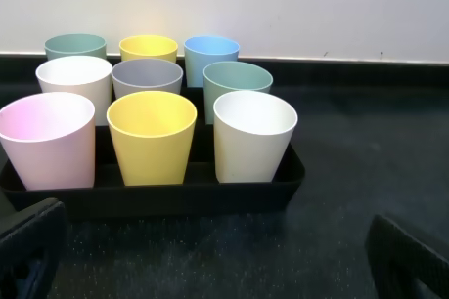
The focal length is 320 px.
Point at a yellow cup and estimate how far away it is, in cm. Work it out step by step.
Position in the image: (152, 116)
Edges: (151, 91), (151, 184)
Span in the image = 184 − 91 = 93 px
Actual span ≈ 8.3 cm
Depth = focal length × actual span ÷ span in the image = 320 × 8.3 ÷ 93 = 28.6 cm
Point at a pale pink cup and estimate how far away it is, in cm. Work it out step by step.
Position in the image: (43, 125)
Edges: (42, 93), (46, 189)
Span in the image = √((46 − 42)² + (189 − 93)²) = 96 px
Actual span ≈ 8.3 cm
Depth = focal length × actual span ÷ span in the image = 320 × 8.3 ÷ 96 = 27.7 cm
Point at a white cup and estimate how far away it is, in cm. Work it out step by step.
Position in the image: (256, 118)
Edges: (255, 91), (255, 181)
Span in the image = 181 − 91 = 90 px
Actual span ≈ 8.6 cm
Depth = focal length × actual span ÷ span in the image = 320 × 8.6 ÷ 90 = 30.6 cm
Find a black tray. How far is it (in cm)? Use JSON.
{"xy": [202, 196], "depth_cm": 26.7}
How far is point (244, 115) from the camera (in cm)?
31.2
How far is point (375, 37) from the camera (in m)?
0.510
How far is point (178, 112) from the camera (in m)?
0.289
